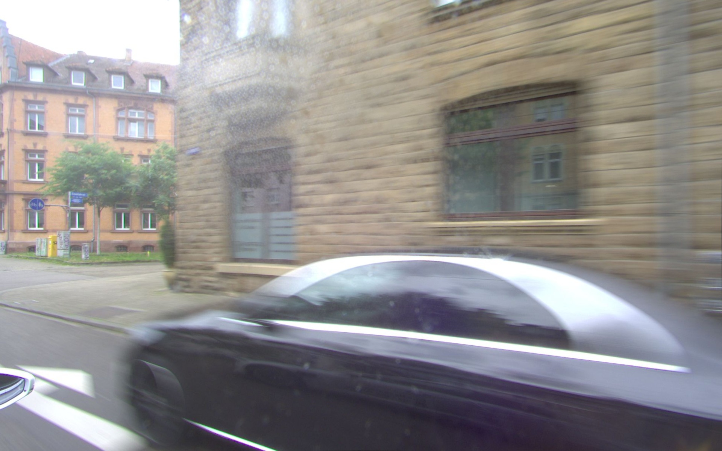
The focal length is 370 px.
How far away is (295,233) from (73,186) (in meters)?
20.1

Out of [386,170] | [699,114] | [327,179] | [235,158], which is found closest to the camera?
[699,114]

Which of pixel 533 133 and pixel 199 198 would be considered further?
pixel 199 198

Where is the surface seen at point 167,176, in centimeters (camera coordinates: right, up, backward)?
(-1138, 317, -2163)

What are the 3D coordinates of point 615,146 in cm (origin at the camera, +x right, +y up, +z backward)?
(343, 112, -498)

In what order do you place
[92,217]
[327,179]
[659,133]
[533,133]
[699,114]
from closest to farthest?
[699,114], [659,133], [533,133], [327,179], [92,217]

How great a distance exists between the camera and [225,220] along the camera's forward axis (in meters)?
8.73

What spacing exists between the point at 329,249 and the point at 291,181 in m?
9.54

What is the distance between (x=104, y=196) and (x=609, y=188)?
25.0 m

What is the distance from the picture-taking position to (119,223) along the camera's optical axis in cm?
3182

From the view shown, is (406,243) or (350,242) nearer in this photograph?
(406,243)

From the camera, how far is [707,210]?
14.4 ft

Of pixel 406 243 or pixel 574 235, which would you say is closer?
pixel 574 235

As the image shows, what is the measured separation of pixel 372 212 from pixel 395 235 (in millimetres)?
613

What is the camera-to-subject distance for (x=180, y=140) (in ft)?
30.9

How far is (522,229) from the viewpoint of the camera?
549 centimetres

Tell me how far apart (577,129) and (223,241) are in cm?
741

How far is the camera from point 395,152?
6520mm

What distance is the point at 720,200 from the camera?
4337 millimetres

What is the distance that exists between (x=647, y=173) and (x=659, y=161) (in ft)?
0.58

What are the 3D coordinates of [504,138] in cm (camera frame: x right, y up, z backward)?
(230, 146, -594)

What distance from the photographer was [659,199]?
474 cm

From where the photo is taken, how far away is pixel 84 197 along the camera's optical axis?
785 inches
